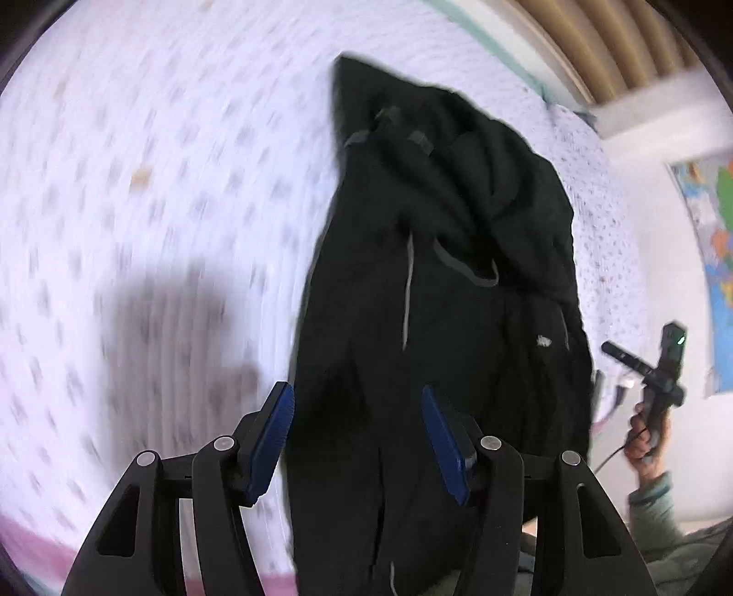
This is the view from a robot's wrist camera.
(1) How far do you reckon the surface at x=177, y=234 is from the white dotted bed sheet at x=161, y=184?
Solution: I'd say 5.6 centimeters.
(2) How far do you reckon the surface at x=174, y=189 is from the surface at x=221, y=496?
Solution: I'd say 24.7 centimeters.
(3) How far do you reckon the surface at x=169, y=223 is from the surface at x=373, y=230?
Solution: I'd say 18.6 centimeters.
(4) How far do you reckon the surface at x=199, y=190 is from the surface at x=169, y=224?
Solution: I'd say 4.1 centimeters.
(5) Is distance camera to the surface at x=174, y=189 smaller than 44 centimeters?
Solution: yes
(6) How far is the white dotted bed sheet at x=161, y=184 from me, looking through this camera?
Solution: Its depth is about 18.8 centimeters.
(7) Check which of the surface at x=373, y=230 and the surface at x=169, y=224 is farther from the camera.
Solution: Probably the surface at x=373, y=230.
